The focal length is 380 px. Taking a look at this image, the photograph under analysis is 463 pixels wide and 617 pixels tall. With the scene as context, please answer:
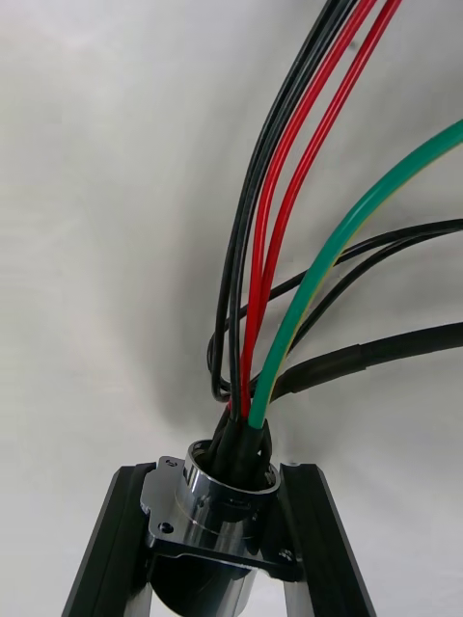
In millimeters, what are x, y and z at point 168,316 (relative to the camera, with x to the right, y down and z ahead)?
(-23, 4, 144)

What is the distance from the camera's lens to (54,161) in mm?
142

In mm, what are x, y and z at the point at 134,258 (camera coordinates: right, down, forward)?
(-35, -18, 142)

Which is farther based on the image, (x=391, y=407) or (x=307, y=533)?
(x=391, y=407)

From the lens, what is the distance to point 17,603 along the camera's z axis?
19.8cm

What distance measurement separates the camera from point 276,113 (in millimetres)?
81

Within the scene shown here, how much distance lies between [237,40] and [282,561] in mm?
144

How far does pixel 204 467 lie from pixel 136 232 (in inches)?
3.35

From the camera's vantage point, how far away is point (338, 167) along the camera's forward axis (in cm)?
11.9

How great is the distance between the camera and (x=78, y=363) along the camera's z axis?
156mm

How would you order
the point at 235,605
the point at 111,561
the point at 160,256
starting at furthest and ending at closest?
the point at 160,256 → the point at 235,605 → the point at 111,561

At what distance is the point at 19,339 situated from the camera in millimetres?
160

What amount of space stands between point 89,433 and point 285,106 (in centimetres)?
14.6

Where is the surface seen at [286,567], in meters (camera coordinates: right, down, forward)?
(0.012, 0.055, 0.080)

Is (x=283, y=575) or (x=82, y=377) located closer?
(x=283, y=575)

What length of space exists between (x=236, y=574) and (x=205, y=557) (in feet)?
0.04

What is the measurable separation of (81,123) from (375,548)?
188 mm

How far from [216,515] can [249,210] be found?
0.07m

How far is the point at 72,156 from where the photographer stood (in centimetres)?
14.0

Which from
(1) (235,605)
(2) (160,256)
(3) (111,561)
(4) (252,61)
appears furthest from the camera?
(2) (160,256)

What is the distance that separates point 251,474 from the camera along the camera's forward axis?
0.318 ft

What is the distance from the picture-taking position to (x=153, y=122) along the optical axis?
5.10 inches
